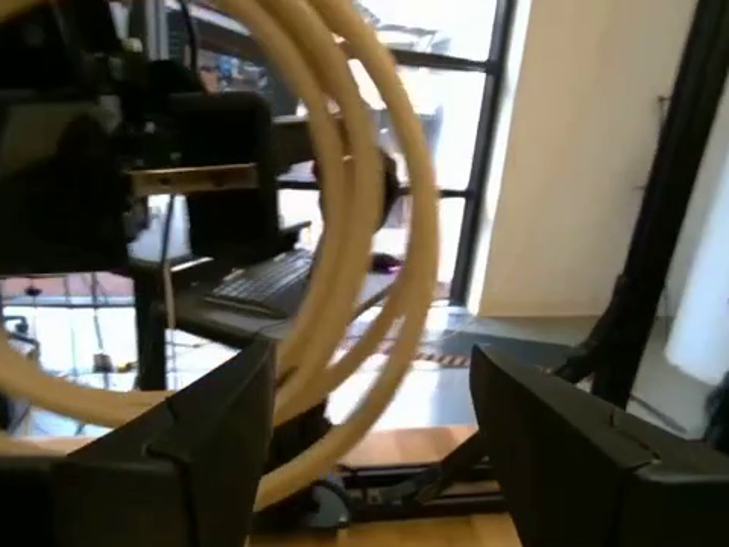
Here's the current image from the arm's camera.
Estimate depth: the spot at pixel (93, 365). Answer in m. 2.27
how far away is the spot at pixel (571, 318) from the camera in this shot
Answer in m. 3.65
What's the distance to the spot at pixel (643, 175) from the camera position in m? 3.36
